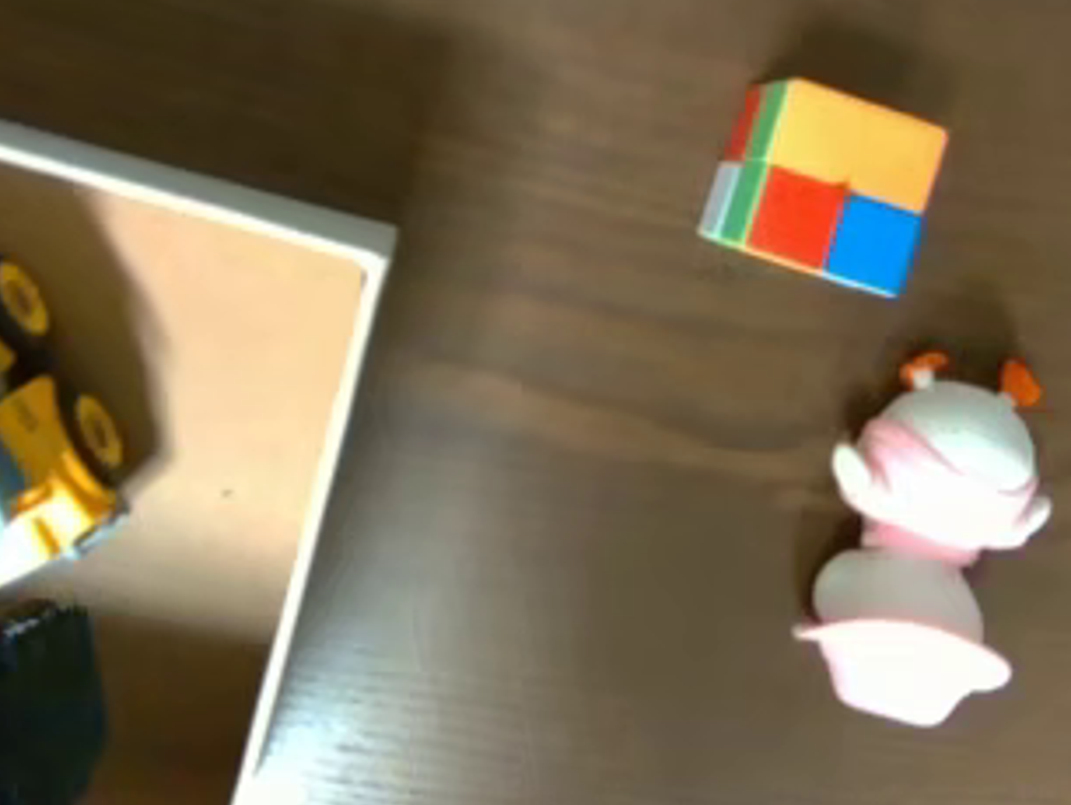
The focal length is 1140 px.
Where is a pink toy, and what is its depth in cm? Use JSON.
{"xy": [939, 467], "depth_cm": 34.6}
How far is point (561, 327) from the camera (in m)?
0.36
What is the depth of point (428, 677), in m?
0.37
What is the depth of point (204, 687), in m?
0.35
